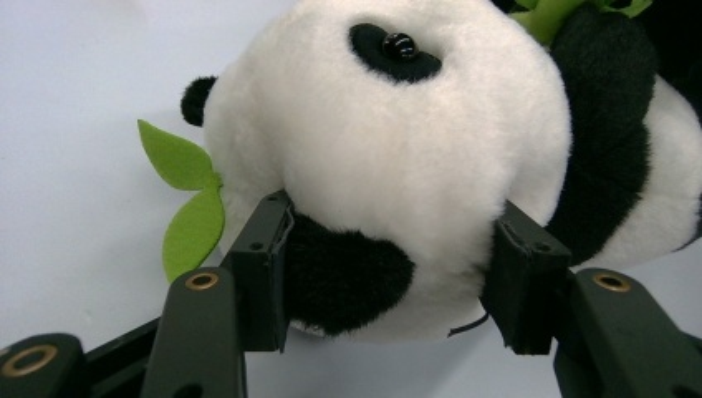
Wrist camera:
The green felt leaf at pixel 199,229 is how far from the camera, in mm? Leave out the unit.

119

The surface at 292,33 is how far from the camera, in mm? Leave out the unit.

106

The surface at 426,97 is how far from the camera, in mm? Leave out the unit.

113

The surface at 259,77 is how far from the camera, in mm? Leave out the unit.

104

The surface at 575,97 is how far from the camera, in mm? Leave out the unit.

133

